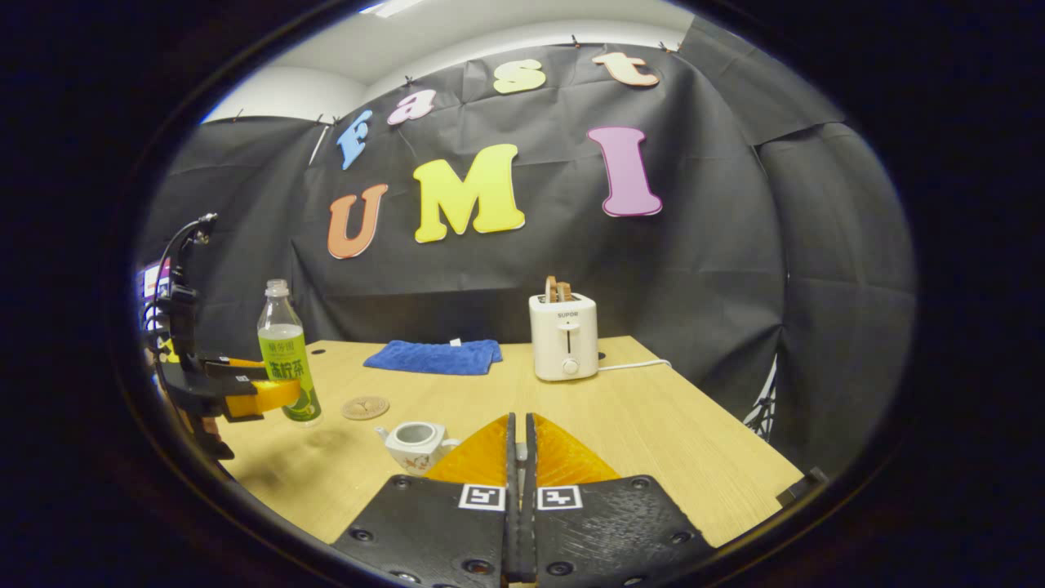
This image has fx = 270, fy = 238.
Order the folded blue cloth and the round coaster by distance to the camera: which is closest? round coaster
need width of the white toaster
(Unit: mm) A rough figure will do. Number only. 124
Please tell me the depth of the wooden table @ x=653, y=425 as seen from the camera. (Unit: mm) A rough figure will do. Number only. 308
